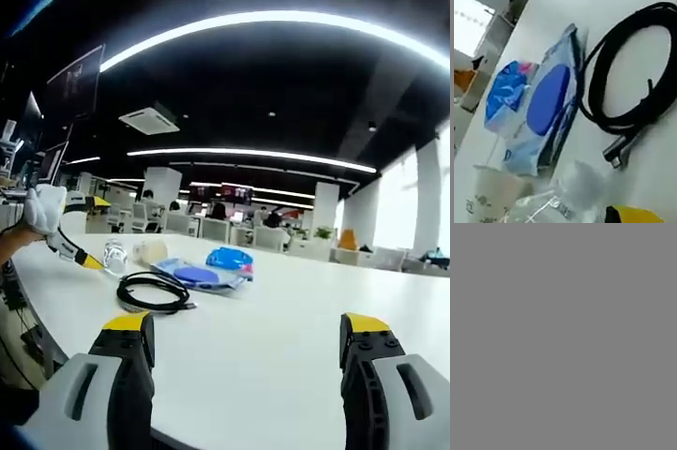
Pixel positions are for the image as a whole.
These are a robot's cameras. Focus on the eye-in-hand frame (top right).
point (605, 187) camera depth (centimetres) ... 17.5
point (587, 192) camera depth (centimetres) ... 15.5
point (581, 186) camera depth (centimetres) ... 15.4
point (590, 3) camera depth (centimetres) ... 37.9
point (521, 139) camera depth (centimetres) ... 31.9
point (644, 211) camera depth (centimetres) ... 9.6
